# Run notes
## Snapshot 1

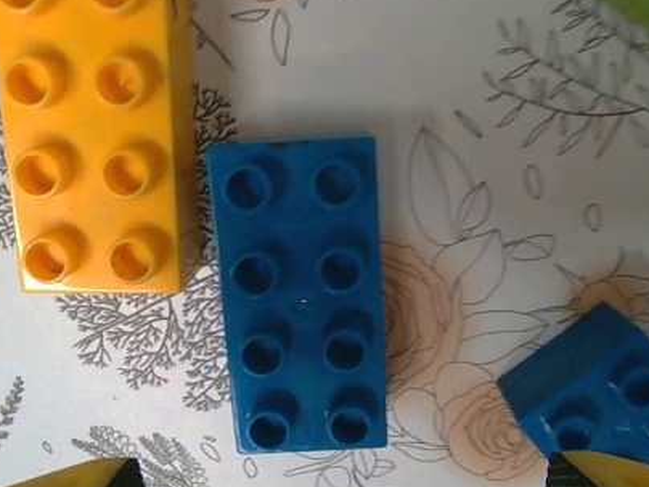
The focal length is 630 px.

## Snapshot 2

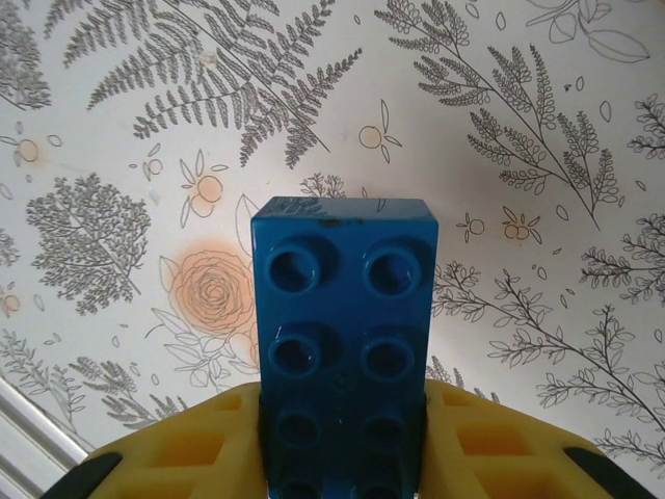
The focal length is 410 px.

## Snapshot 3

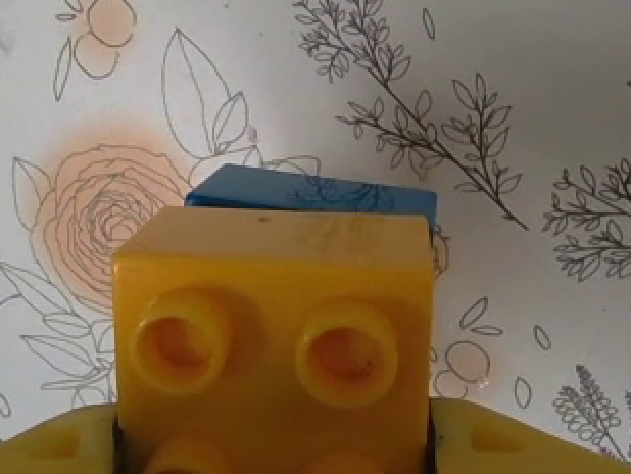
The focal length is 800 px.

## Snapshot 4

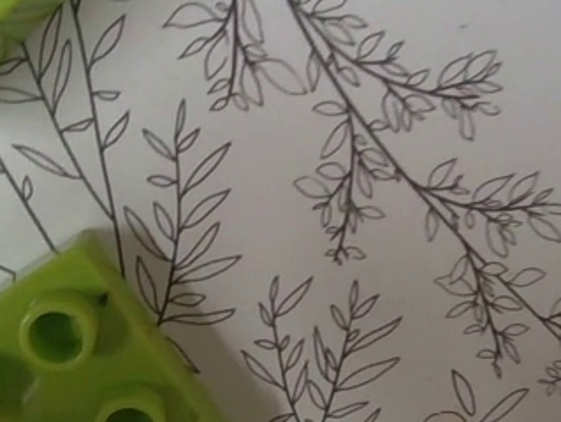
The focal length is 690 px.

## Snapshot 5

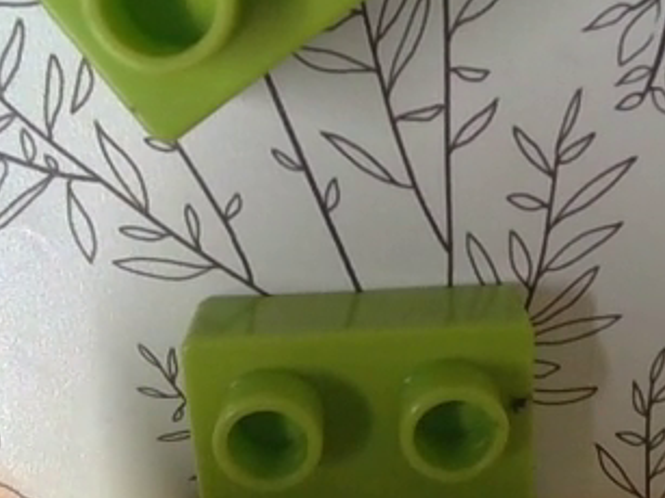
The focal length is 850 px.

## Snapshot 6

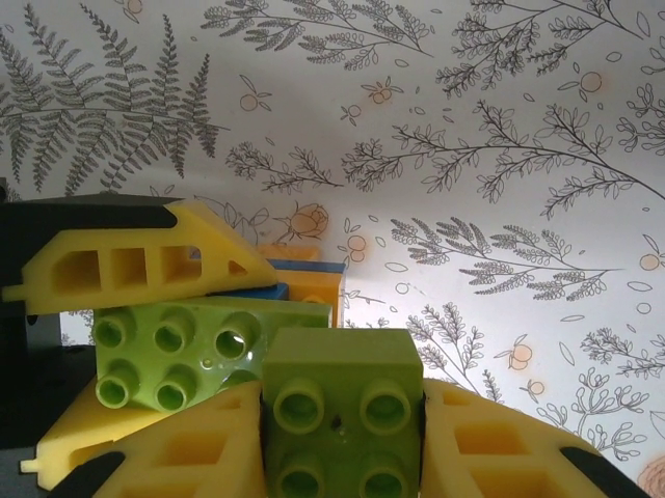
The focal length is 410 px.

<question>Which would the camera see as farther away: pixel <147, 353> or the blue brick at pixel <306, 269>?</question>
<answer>blue brick at pixel <306, 269></answer>
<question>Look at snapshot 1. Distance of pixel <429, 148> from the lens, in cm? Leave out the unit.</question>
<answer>13.3</answer>
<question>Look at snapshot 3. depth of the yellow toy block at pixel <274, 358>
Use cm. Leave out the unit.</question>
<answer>8.0</answer>
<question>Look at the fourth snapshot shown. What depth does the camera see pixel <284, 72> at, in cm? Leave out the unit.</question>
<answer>9.5</answer>
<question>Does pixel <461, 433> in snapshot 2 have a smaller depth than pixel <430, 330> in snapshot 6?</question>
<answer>Yes</answer>
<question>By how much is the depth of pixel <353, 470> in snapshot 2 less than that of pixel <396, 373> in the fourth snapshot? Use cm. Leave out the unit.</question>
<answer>2.5</answer>
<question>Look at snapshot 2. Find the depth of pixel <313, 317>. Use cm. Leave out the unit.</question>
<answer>7.3</answer>
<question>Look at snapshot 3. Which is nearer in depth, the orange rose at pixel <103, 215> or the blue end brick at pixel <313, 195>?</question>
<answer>blue end brick</answer>
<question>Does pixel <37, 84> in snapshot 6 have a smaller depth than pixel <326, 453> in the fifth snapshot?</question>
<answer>No</answer>
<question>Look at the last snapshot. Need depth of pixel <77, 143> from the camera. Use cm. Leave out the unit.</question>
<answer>21.0</answer>
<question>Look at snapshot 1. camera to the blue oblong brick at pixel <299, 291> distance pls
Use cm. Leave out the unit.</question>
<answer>12.1</answer>
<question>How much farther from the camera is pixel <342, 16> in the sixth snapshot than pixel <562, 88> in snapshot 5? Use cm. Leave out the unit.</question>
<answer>11.3</answer>
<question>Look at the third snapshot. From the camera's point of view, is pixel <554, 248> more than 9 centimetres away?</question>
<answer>Yes</answer>
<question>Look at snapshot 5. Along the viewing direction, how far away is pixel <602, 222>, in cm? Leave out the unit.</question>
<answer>8.0</answer>
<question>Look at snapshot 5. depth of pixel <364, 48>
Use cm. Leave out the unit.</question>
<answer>7.5</answer>
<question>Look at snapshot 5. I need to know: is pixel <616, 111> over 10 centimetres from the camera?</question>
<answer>No</answer>
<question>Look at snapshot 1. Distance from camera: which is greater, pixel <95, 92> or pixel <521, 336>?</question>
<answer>pixel <521, 336></answer>
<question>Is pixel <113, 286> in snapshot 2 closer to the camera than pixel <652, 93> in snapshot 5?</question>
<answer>No</answer>
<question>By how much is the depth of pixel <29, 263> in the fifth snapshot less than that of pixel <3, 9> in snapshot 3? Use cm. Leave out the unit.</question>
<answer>7.3</answer>
